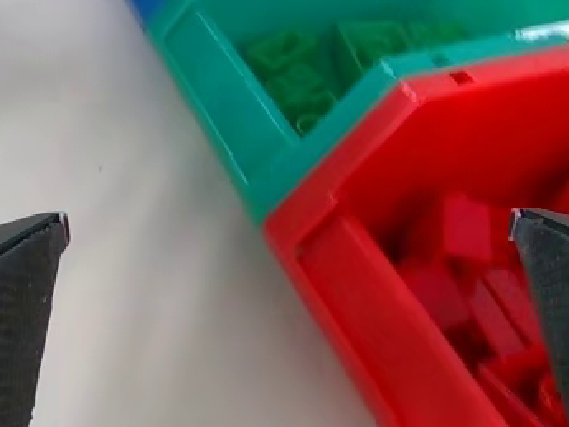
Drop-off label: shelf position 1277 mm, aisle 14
Query: 20 cm: is the spot at pixel column 83, row 66 farther than that from the camera?
Result: yes
Query: i need the depth for the spot at pixel column 444, row 310
Use cm. No need to be exact. Digits only.
Result: 20
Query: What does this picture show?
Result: It shows a close-up of a red bin and a green bin holding pieces of matching colours, with dark gripper fingers at the left and right edges.
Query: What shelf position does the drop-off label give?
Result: 1277 mm
Query: How much distance separates the camera from the spot at pixel column 121, row 180, in cm? No need to be exact. Digits only.
Result: 26
Query: What is the depth value of the bins at pixel column 403, row 99, in cm? No need to be exact. Digits only.
Result: 19
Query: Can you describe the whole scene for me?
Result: A red bin filled with red pieces sits next to a green bin with green pieces inside, and a bit of something blue shows at the top edge. They rest on a pale, whitish surface that fills the left side of the view. Two dark gripper fingers poke in from the left and right edges.
